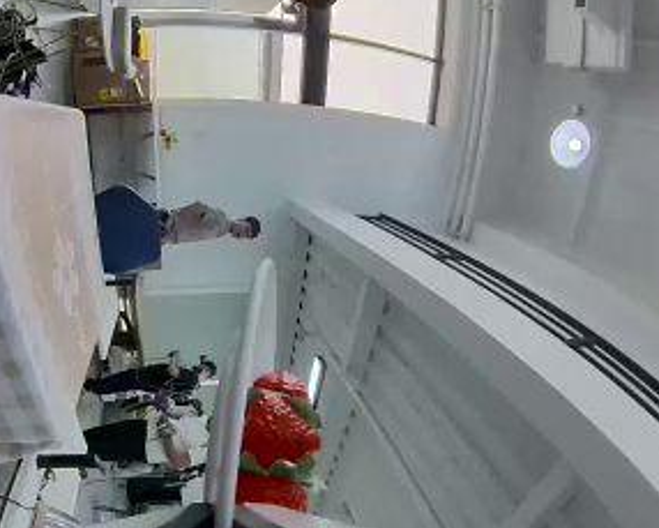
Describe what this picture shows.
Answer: A sideways view of a bright indoor workspace shows strawberries close to the camera, a table with a pale cover, several people in the background, and a lit ceiling light.
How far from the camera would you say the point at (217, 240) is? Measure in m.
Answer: 4.25 metres
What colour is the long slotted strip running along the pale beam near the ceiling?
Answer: The long slotted strip is black.
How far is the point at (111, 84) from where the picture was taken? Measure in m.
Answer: 2.71 metres
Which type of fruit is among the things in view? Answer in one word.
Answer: Strawberries
